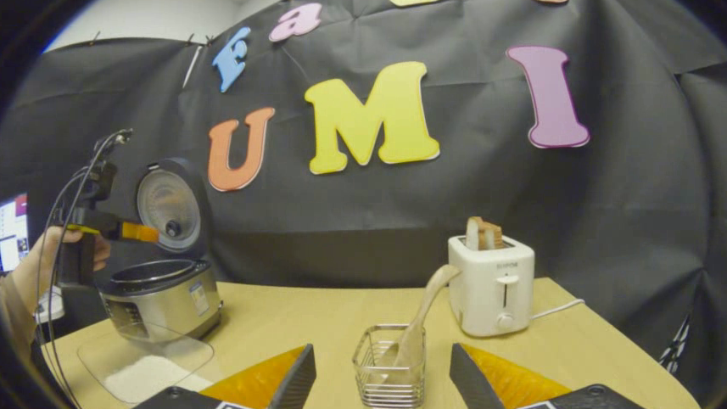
estimated depth of the surface at <191, 192> - 50.5 cm
depth at the surface at <534, 340> - 32.8 cm
less depth (the surface at <170, 313> vs the surface at <391, 315>) - the surface at <170, 313>
camera range to the surface at <213, 251> - 90.5 cm
measured depth of the surface at <493, 310> - 36.6 cm
the surface at <251, 155> distance to camera - 84.9 cm
